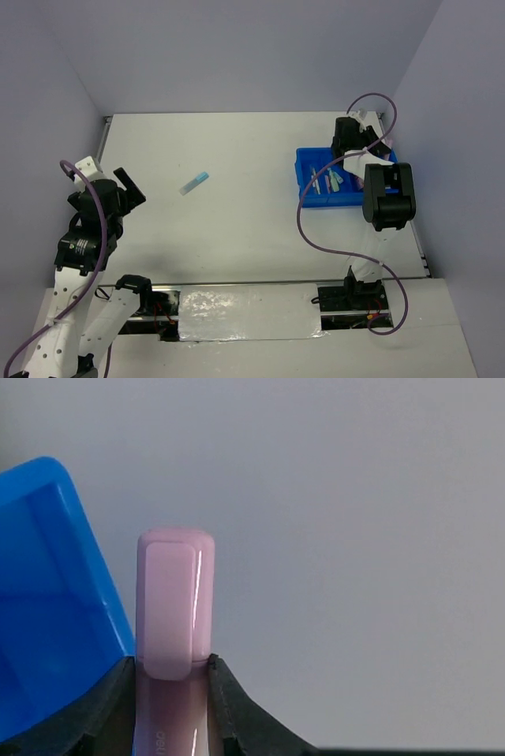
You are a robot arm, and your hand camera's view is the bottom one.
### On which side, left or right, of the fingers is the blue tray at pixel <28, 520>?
left

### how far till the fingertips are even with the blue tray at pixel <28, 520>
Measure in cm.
7

